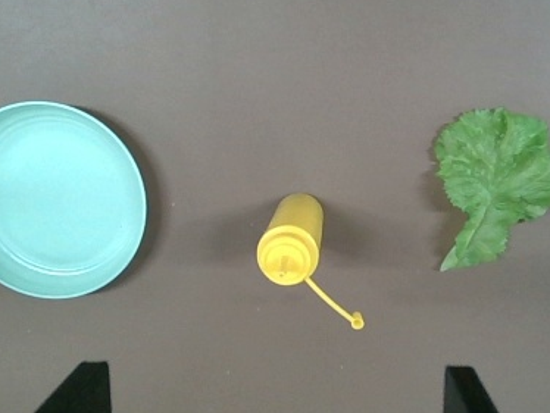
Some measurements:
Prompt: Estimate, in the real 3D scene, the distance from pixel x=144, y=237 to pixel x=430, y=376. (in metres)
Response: Approximately 0.333 metres

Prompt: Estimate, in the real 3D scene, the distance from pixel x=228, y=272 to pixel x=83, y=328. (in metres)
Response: Approximately 0.172 metres

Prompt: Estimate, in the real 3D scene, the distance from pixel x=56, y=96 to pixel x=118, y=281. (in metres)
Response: Approximately 0.199 metres

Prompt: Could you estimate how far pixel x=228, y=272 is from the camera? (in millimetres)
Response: Approximately 599 millimetres

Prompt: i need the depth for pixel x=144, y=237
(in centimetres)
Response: Approximately 60.0 centimetres

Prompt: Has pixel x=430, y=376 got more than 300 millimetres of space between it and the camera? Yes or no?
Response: Yes

